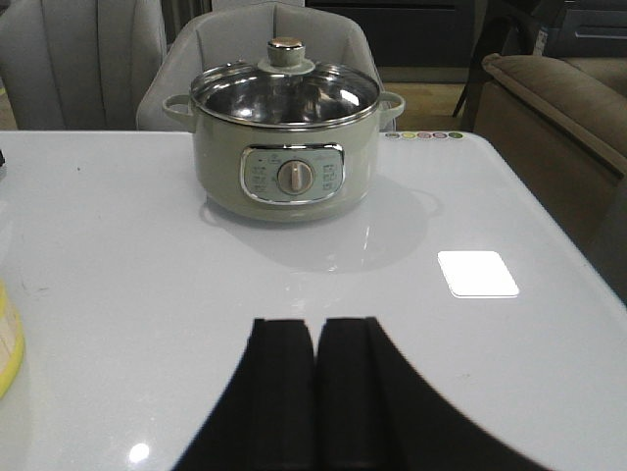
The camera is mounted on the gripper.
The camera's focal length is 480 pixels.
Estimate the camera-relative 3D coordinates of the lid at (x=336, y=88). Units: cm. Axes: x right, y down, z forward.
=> 3.2, -16.5, 58.9
